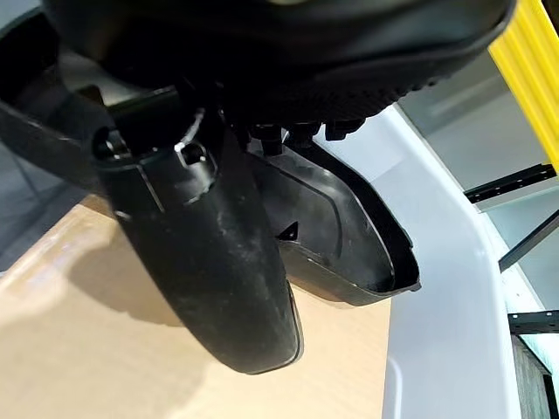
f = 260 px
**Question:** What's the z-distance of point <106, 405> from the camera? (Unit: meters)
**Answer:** Its depth is about 0.120 m.

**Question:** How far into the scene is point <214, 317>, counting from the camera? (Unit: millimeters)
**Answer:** About 75 mm.

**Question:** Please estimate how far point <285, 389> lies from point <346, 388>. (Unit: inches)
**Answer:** Best guess: 2.1 in.

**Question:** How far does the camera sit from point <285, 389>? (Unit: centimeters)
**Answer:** 16.6 cm or so.

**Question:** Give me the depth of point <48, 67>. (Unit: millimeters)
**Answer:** It's about 141 mm away.

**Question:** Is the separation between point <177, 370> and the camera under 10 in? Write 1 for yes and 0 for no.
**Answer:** 1

